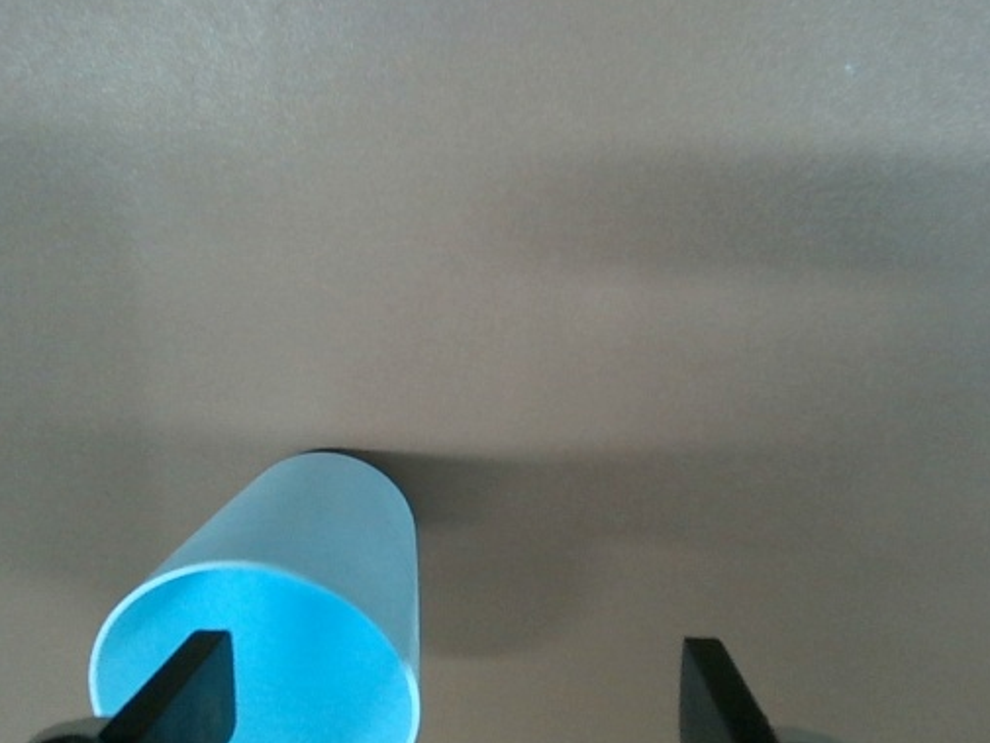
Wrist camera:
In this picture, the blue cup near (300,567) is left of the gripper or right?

left

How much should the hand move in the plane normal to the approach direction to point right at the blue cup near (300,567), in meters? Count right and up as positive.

(-0.036, 0.022)

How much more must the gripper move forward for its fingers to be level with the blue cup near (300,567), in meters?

0.008

